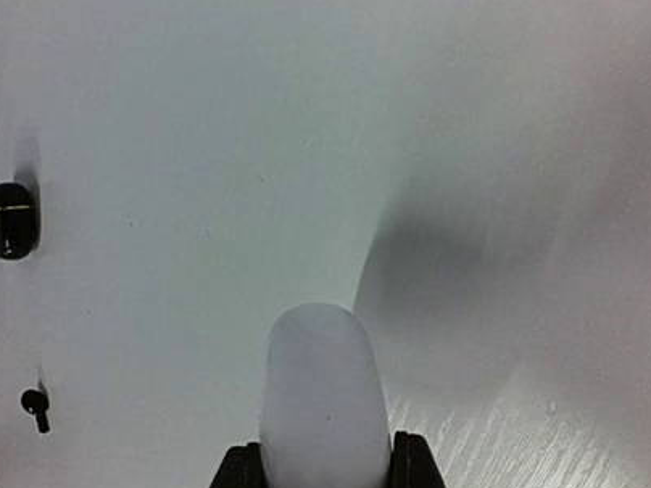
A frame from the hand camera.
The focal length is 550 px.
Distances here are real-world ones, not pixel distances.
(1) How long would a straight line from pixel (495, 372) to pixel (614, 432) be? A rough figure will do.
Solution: 0.03 metres
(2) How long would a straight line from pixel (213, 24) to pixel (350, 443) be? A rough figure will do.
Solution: 0.14 metres
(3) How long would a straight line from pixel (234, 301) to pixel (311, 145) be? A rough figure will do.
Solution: 0.06 metres
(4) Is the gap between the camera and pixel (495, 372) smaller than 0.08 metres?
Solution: No
